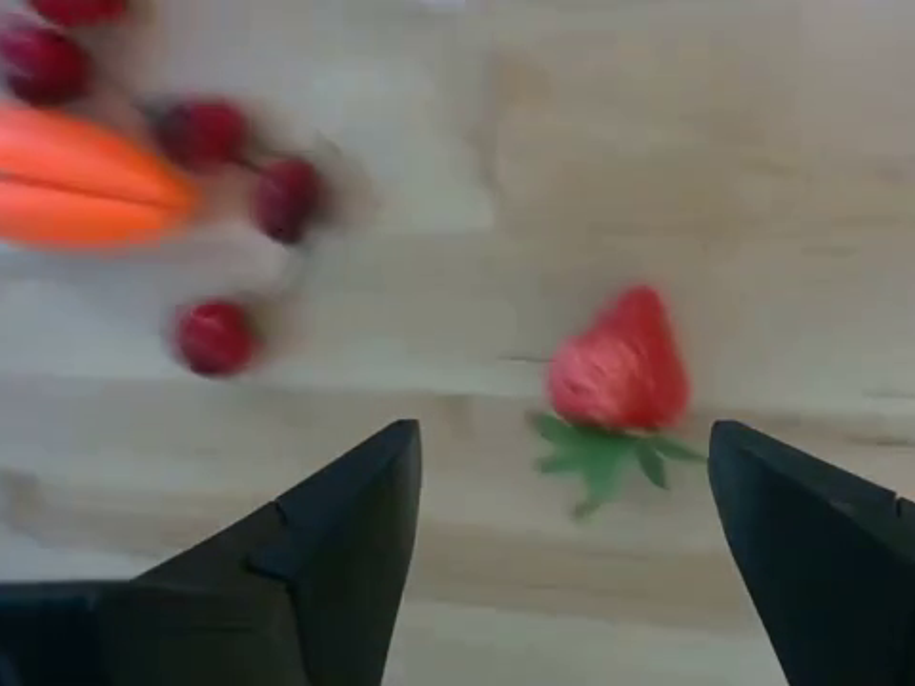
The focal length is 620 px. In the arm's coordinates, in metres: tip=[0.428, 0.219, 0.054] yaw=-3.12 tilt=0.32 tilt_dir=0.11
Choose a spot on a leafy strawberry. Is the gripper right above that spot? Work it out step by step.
Leafy strawberry: pixel (620, 366)
Where the gripper would land: (617, 373)
Gap right in the image ≈ 0.001 m
Gap up in the image ≈ 0.001 m
Image right, in the arm's axes = (cos(yaw), sin(yaw)) = (cos(-3.12), sin(-3.12)) = (-1.000, -0.022)
Image up, in the arm's axes = (-sin(yaw), cos(yaw)) = (0.022, -1.000)
Move = gap right · image right + gap up · image up = 0.001 · (-1.000, -0.022) + 0.001 · (0.022, -1.000) = (-0.001, -0.001) m
Target = tip + move = (0.428, 0.219) + (-0.001, -0.001) = (0.427, 0.218) m
Distance to move = √((-0.001)² + (-0.001)²) = 0.001 m
Lined up (within 0.02 m)? 0.001 < 0.02, so yes
